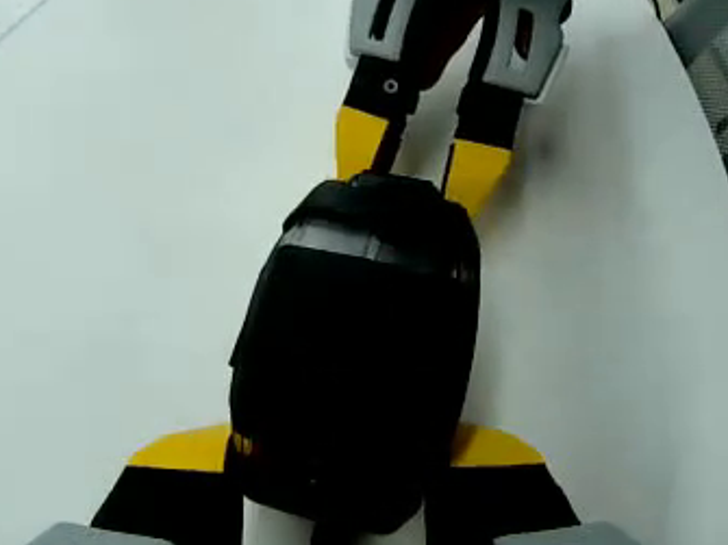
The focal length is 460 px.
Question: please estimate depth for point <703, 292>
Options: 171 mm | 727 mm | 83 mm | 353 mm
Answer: 171 mm

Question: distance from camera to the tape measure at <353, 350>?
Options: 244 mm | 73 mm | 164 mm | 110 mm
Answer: 73 mm

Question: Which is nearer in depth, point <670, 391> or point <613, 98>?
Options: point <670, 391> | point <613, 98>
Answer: point <670, 391>

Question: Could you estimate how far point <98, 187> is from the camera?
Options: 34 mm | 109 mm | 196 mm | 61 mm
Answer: 196 mm

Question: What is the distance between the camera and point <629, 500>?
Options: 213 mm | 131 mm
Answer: 131 mm

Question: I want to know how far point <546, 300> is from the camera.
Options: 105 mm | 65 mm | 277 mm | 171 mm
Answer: 171 mm

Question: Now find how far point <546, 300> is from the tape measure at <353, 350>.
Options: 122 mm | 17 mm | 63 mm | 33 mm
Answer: 122 mm

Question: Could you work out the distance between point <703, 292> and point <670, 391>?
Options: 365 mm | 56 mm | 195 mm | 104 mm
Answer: 56 mm

